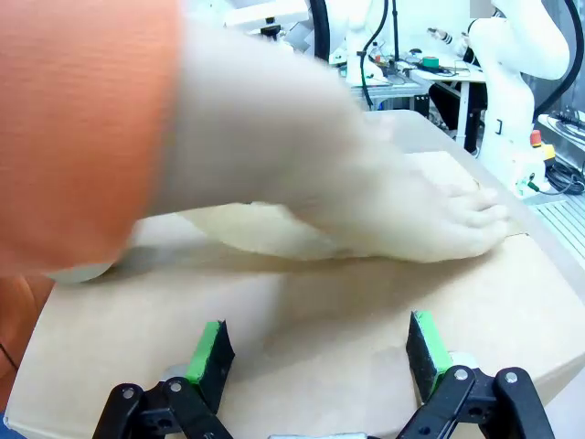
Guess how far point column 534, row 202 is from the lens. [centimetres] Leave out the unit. 59.9
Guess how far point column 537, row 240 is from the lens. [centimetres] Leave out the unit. 33.5
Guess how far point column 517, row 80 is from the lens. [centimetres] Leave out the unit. 54.0
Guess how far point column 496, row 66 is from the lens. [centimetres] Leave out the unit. 55.5
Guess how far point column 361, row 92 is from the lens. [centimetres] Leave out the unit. 149.9
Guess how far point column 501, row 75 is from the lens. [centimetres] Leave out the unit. 55.3
